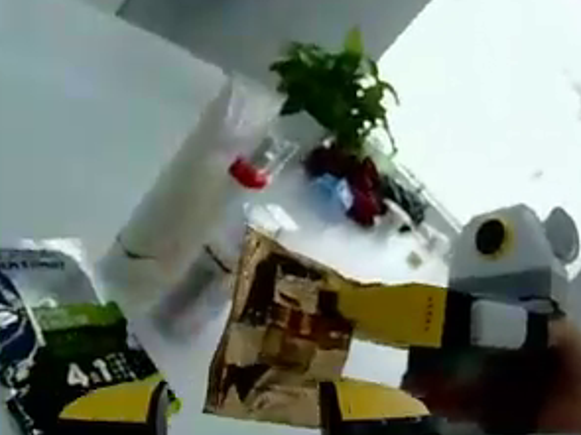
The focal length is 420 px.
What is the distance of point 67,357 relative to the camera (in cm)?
21.9

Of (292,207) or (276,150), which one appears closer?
(276,150)

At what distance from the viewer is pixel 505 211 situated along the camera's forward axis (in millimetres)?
238

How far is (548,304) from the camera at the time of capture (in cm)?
19.9

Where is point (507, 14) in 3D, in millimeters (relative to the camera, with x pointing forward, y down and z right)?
(2121, -1222, 1394)

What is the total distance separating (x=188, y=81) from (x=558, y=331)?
998 mm

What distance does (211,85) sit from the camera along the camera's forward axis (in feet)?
3.84

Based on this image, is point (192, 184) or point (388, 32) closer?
point (192, 184)

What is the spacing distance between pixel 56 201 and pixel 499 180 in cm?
233.2

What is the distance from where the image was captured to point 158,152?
555mm

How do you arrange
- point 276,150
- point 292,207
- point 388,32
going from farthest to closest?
point 388,32, point 292,207, point 276,150

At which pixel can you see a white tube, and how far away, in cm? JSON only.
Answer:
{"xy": [193, 184], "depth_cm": 28.0}

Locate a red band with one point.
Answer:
(241, 176)

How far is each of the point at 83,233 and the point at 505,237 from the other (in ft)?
1.04

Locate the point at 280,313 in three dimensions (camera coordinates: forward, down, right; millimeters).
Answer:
(141, 33, -3)

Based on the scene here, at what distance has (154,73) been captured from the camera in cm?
84.2

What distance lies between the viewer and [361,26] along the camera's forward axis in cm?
249.6

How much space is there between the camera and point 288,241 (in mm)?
649

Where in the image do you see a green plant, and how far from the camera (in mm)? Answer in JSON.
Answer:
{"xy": [339, 95], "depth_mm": 974}

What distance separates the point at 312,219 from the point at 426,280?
1.806ft
